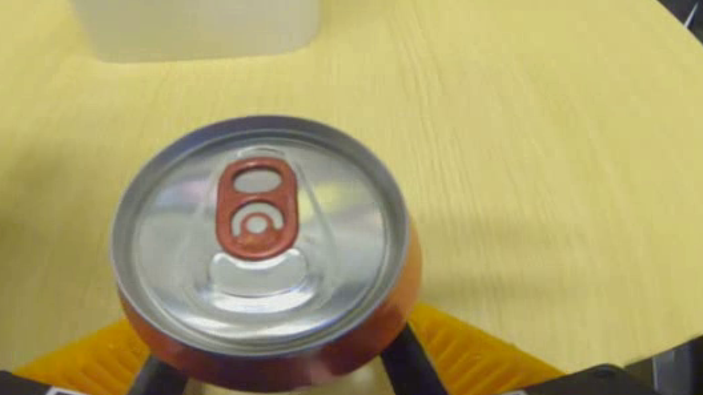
I need to know: is pixel (173, 111) nearer the camera than the upright pop can near (264, 253) is? Write 1 for yes and 0 for no.
0
Using depth, how far is pixel (4, 224) from the upright pop can near (264, 253)?
19.6 cm
Is it pixel (406, 20) or pixel (507, 208) that's farther from the camera?
pixel (406, 20)
Let me check the distance from pixel (117, 100) to pixel (406, 20).
22.1 cm
Do you think pixel (4, 224) or pixel (117, 100) is closer to the camera?
pixel (4, 224)
Tell which is farther away: pixel (460, 218) or pixel (318, 83).
pixel (318, 83)
